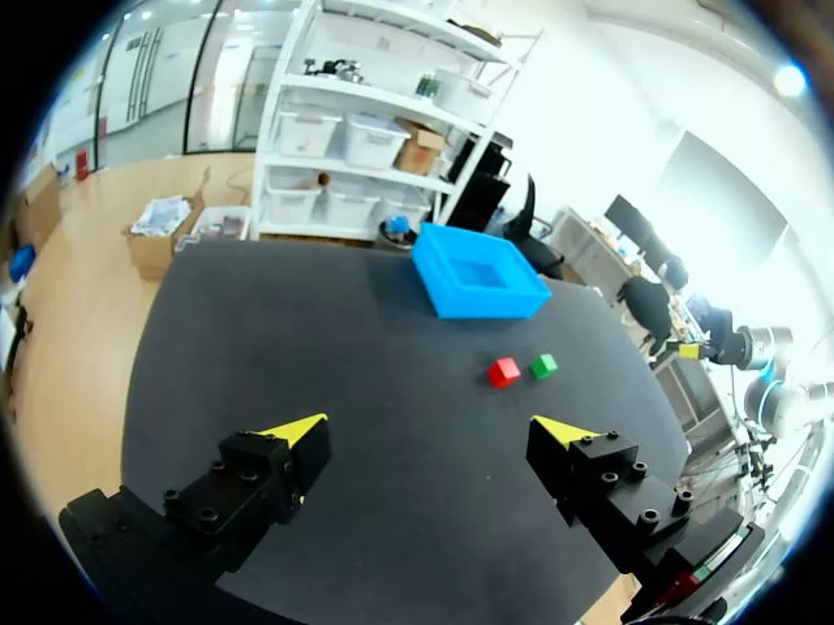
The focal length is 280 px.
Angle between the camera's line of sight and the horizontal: 41°
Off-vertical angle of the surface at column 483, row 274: 86°
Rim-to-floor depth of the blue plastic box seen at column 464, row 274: 67 millimeters
